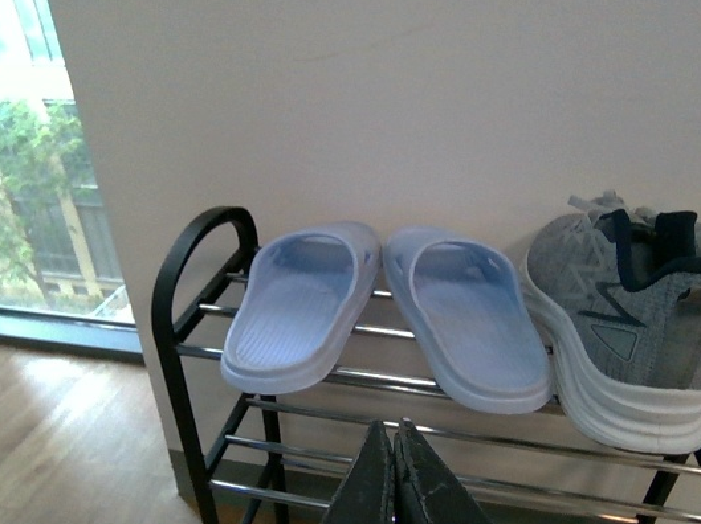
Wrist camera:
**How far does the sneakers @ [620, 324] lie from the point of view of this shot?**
About 29.8cm.

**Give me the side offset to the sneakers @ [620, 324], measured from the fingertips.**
14.6cm to the right.

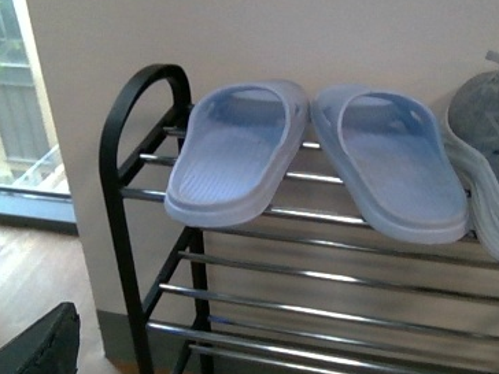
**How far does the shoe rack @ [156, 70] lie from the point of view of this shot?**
About 45.9cm.

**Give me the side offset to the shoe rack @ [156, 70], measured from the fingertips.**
9.7cm to the left.

